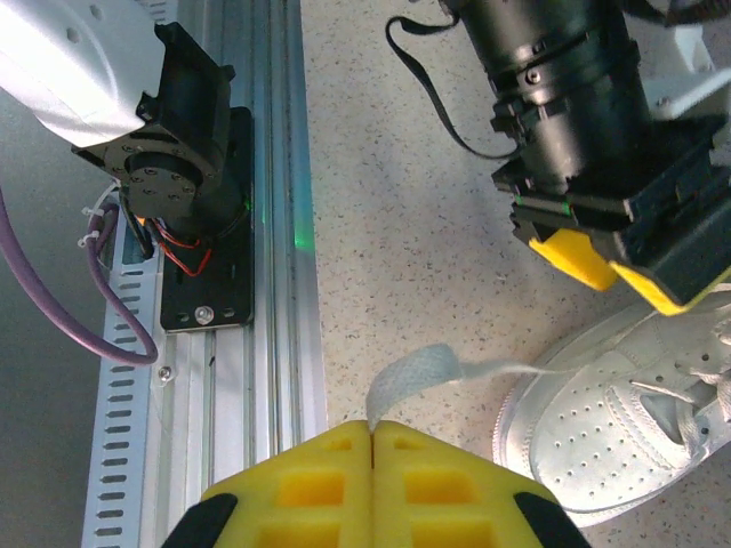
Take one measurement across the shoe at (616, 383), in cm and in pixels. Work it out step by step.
Actual span ≈ 9.9 cm
Opposite edges: (589, 329), (667, 486)
Span in pixels = √((667 − 589)² + (486 − 329)²) = 175 px
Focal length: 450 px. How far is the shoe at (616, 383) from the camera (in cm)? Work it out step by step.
Depth = focal length × actual span ÷ span in pixels = 450 × 9.9 ÷ 175 = 25.5 cm
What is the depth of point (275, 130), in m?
0.40
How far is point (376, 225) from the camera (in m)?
0.36
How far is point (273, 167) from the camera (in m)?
0.38
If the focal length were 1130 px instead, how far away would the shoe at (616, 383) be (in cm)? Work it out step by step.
Depth = focal length × actual span ÷ span in pixels = 1130 × 9.9 ÷ 175 = 63.9 cm
